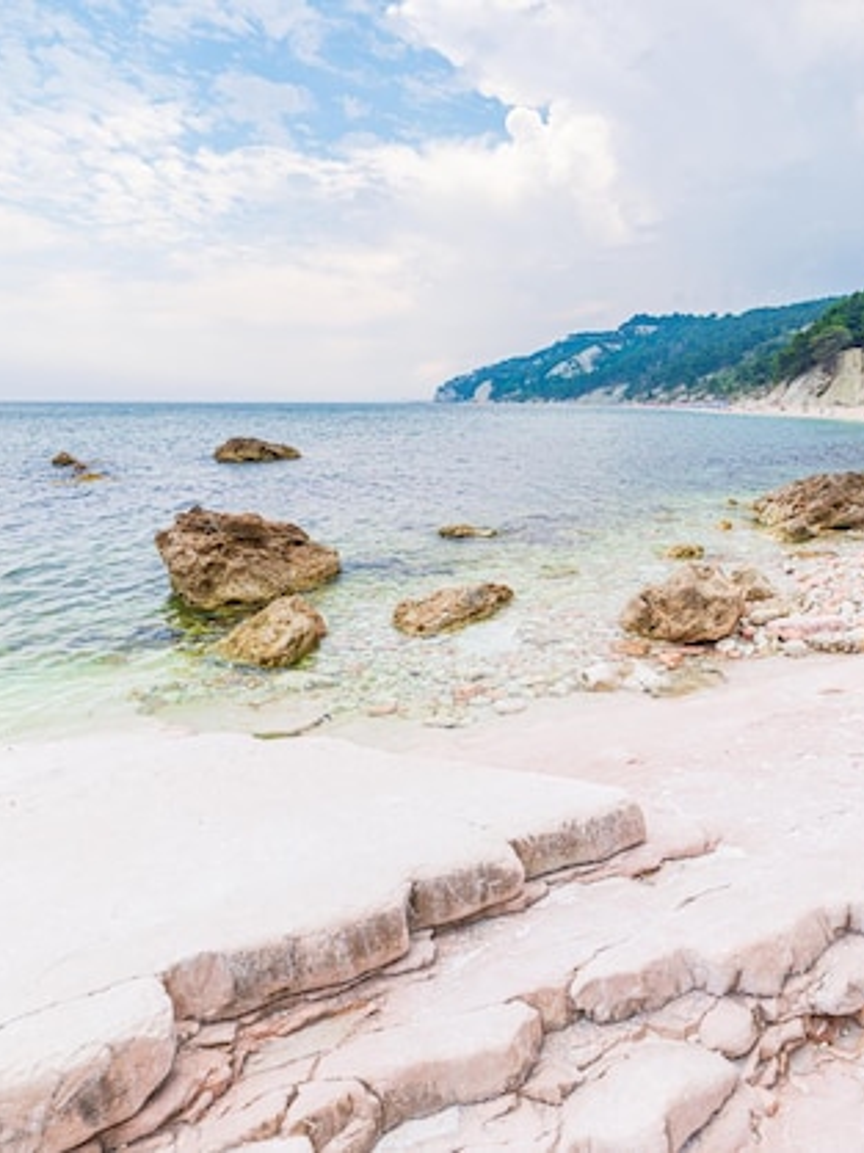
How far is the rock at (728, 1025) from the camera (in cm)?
293.9
